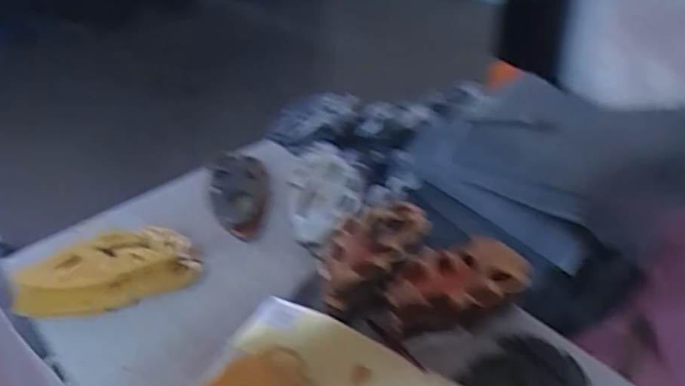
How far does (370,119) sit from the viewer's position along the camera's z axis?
2344mm

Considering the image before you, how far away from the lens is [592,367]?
787mm

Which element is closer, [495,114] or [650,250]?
[650,250]

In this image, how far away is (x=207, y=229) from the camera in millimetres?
1042

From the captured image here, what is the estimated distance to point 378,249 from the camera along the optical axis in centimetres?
85.5

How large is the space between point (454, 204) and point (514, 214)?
20.6 centimetres

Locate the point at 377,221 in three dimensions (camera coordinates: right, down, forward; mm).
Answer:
(60, 49, 927)

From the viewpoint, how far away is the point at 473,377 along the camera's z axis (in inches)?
30.51

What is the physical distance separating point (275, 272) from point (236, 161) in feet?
0.953

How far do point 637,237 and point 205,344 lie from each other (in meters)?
0.982

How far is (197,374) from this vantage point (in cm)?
77.1

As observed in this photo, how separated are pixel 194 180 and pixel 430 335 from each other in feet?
1.938

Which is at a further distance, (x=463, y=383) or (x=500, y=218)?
(x=500, y=218)

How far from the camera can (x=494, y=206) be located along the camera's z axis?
151.2 centimetres

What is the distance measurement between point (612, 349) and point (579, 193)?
0.399 meters

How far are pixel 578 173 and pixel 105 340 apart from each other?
1064 mm

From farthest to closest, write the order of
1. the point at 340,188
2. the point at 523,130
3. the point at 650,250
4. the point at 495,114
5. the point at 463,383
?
the point at 495,114, the point at 523,130, the point at 650,250, the point at 340,188, the point at 463,383

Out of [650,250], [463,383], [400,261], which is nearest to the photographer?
[463,383]

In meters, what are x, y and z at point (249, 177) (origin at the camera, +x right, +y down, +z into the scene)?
(-0.186, -0.030, 1.096)

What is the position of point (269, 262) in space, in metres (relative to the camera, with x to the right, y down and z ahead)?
(-0.131, 0.124, 0.985)

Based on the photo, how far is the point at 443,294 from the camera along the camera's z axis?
0.782 meters

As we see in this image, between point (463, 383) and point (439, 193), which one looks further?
point (439, 193)

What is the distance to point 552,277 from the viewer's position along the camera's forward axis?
1402mm
